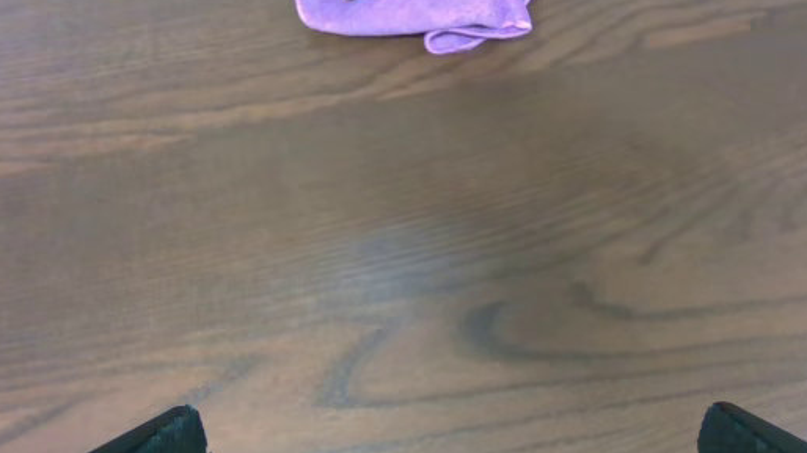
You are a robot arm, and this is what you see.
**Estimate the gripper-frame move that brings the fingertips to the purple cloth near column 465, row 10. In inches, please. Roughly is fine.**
right by 1; up by 3; forward by 14

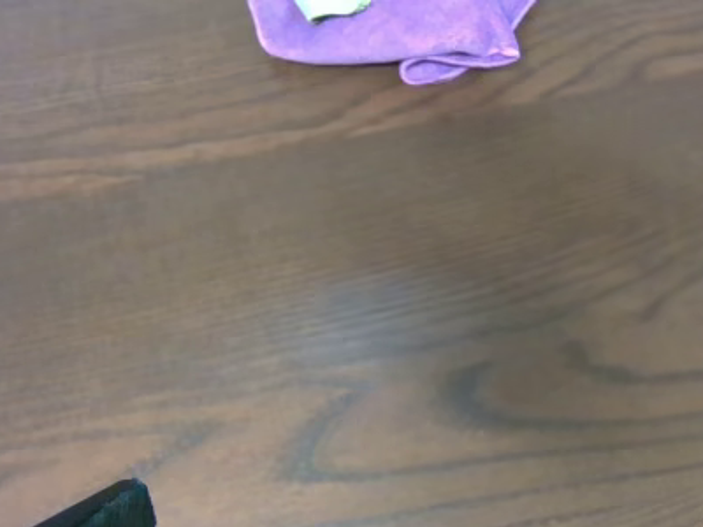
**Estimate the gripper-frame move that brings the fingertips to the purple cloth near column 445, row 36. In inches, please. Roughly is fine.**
right by 1; up by 3; forward by 14

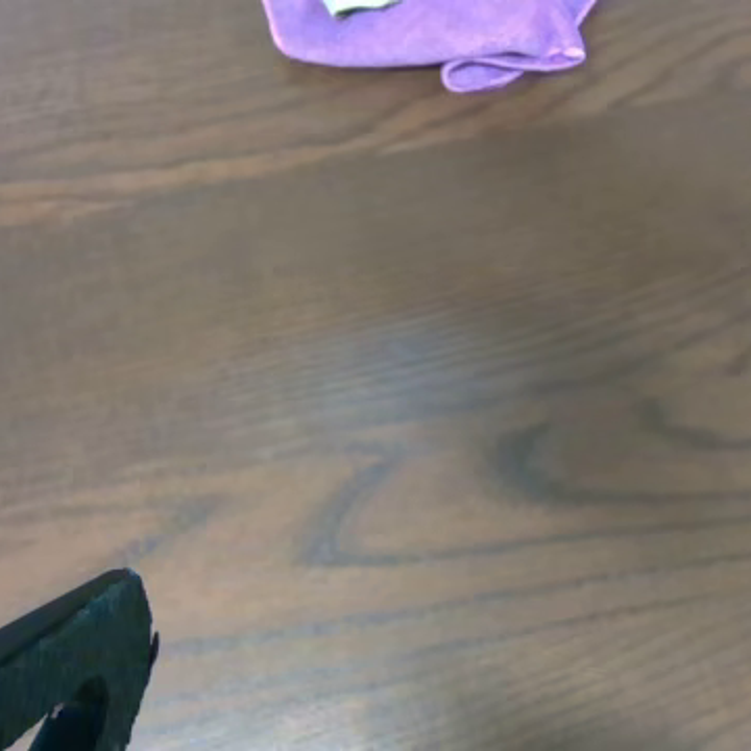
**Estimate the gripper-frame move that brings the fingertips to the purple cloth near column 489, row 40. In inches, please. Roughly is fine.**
right by 0; up by 3; forward by 14

